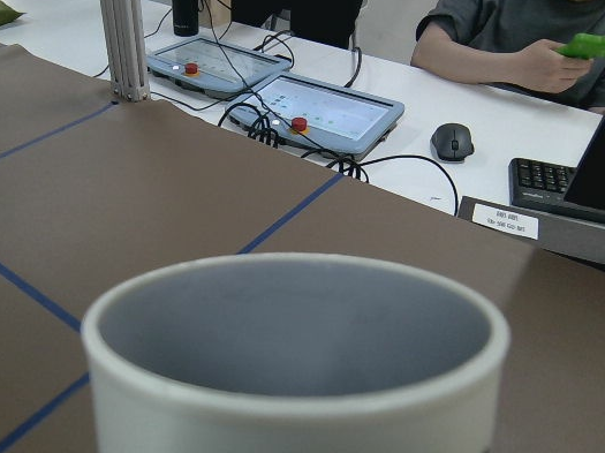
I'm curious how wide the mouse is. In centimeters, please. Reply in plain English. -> About 6.8 cm.
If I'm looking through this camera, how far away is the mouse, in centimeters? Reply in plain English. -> The depth is 95.7 cm.
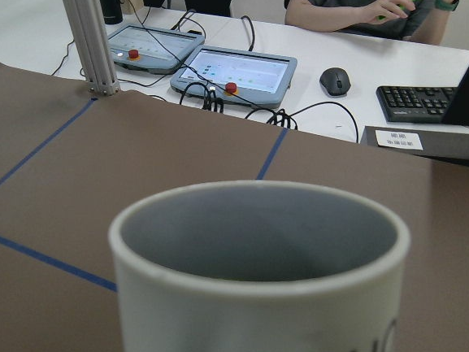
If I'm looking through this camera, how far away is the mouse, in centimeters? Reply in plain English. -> The depth is 96.5 cm.
